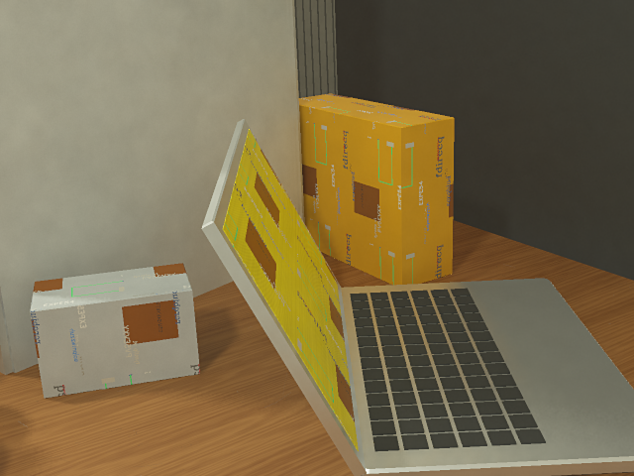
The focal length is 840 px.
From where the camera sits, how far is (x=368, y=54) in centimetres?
121.3

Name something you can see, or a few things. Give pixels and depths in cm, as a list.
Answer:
- laptop (421, 352): 67.2 cm
- box (378, 186): 82.5 cm

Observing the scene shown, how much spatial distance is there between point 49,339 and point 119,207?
0.496 feet

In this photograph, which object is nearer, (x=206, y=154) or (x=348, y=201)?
(x=206, y=154)

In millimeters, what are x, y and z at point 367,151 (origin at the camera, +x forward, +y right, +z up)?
(829, 49, 86)

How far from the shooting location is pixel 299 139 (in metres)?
0.914

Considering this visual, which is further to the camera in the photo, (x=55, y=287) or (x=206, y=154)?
(x=206, y=154)

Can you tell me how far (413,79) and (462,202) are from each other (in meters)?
0.181

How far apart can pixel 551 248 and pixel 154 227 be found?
19.06 inches

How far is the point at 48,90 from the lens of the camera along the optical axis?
67.0cm

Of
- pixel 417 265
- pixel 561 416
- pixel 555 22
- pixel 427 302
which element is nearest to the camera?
pixel 561 416

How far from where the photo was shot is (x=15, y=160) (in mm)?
660

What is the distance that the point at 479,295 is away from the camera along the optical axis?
0.780 meters

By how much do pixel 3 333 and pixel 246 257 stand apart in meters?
0.290

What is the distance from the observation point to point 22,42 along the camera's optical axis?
64.6 centimetres

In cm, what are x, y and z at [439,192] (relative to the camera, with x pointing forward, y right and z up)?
(82.5, 12.0, 4.4)

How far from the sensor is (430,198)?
2.692 feet

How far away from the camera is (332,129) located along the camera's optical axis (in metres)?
0.872
